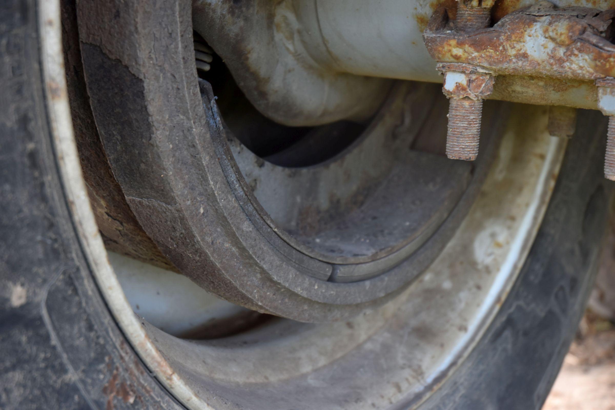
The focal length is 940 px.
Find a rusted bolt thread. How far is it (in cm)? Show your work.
Location: (463, 128)
Edges: (462, 159), (466, 98)
Span in pixels = √((466 - 462)² + (159 - 98)²) = 61 px
Real span ≈ 2.6 cm
Distance from the camera = focal length × real span / span in pixels = 940 × 2.6 / 61 = 40.1 cm
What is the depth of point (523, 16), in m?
0.366
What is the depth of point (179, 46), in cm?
35.9
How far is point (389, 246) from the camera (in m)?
0.479
